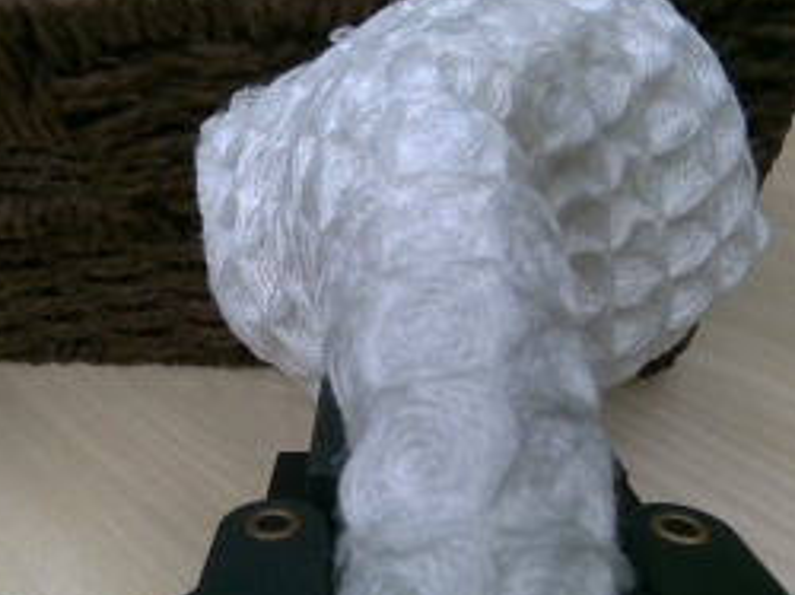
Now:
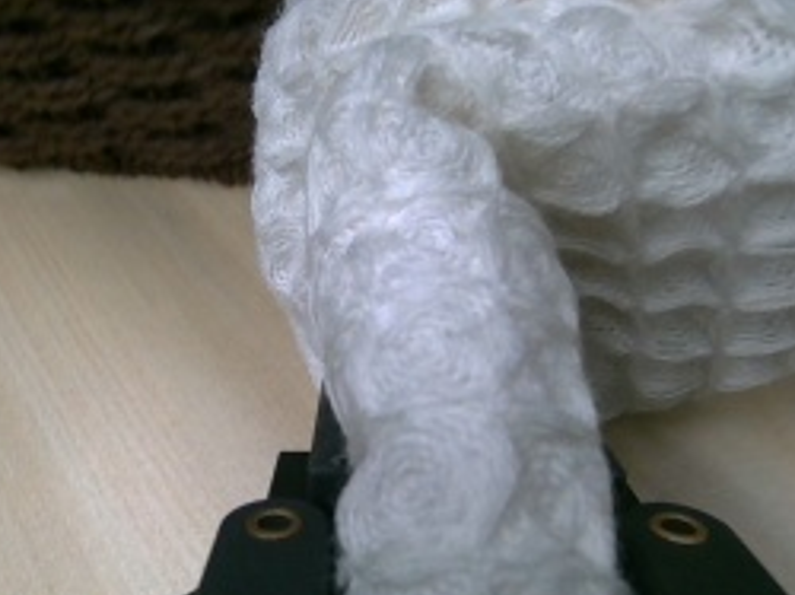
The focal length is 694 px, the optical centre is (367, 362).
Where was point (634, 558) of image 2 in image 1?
on the gripper
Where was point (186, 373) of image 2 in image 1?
[1, 499]
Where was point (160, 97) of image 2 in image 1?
out of view
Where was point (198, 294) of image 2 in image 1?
[12, 442]
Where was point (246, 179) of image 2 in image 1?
[48, 359]
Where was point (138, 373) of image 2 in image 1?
out of view
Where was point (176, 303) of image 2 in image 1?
out of view
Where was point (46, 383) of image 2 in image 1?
out of view
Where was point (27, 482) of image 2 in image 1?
out of view
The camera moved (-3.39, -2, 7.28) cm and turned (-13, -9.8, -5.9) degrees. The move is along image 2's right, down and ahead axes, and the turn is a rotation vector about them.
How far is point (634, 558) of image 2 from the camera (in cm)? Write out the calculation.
In image 1: it moves with the camera, so can't triangulate
Depth by eye ≈ 7.0 cm
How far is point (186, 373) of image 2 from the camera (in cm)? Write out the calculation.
In image 1: (1, 499)
Lens distortion: small
Corrected for the turn = (1, 499) rotated by (13, 9.8, 5.9) degrees = (142, 307)
Parallax in y = 307 - 373 = -66 px
Pixels from centre = 307 - 362 = -55 px
Depth = (focal length * move down - pixels from centre * move ahead) / parallax = (694 * (-2) - (-55) * 7.28) / (-66) = (-1388 - (-400.4)) / (-66) = -987.6 / (-66) = 15.0 cm
